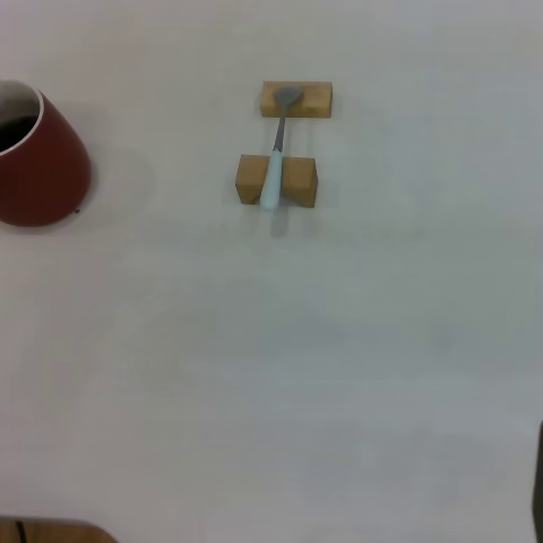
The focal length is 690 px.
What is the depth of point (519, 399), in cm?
48.6
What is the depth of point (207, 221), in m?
0.570
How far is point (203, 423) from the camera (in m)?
0.485
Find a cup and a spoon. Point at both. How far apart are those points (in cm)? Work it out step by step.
Cup: pixel (40, 158), depth ≈ 52.2 cm
Spoon: pixel (275, 158), depth ≈ 54.8 cm
Difference in the image plane ≈ 17.3 cm
Depth difference = 54.8 - 52.2 = 2.6 cm
Total distance = √(difference in the image plane² + depth difference²) = √(17.3² + 2.6²) = 17.5 cm
